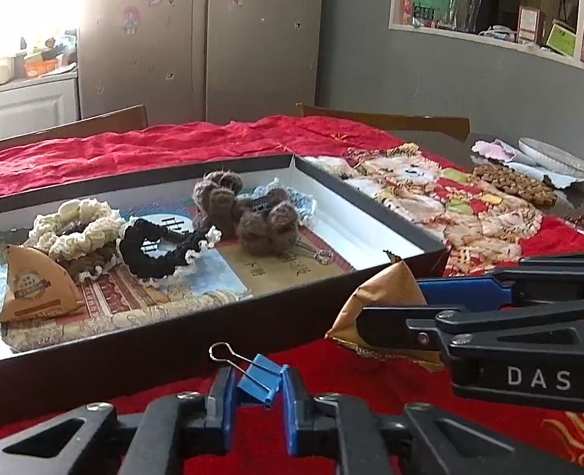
<question>What distance separates the spot at pixel (230, 267) from the camera, in centimetres?</question>
<answer>The spot at pixel (230, 267) sits about 28.8 centimetres away.</answer>
<question>What distance separates the spot at pixel (375, 96) from the camera, in centimetres?</question>
<answer>142.9 centimetres, roughly.</answer>
<question>Any idea how far the spot at pixel (273, 166) is from the spot at pixel (52, 355), in centimetres?</question>
<answer>Just about 30.7 centimetres.</answer>
<question>Which sits further from the lens, the spot at pixel (280, 419) or the spot at pixel (273, 166)?</question>
<answer>The spot at pixel (273, 166), it's more distant.</answer>
<question>What depth would a depth sensor at the camera report for the spot at pixel (287, 252), in centimetres?</question>
<answer>Maybe 31.3 centimetres.</answer>
